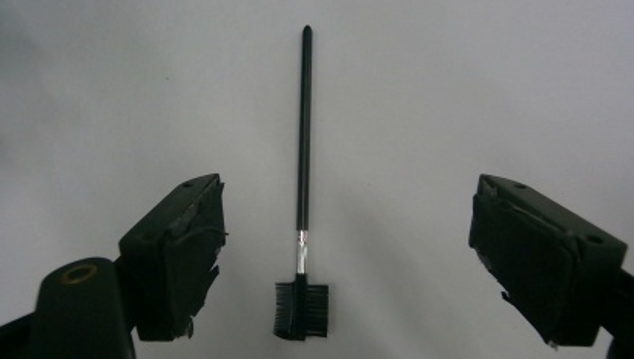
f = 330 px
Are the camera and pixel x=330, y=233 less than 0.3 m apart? Yep.
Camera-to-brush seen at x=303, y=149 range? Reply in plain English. The brush seen at x=303, y=149 lies at roughly 0.17 m from the camera.
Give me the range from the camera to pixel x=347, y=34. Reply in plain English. The z-distance from the camera to pixel x=347, y=34 is 0.19 m.
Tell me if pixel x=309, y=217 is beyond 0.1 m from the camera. Yep.
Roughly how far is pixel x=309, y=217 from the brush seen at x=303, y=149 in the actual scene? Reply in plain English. The distance from pixel x=309, y=217 to the brush seen at x=303, y=149 is 0.03 m.
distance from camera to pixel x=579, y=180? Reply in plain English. The range from the camera to pixel x=579, y=180 is 0.16 m.
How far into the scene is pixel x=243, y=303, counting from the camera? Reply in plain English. From the viewpoint of this photo, pixel x=243, y=303 is 0.16 m away.
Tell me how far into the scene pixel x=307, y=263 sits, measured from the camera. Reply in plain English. From where the picture was taken, pixel x=307, y=263 is about 0.16 m away.
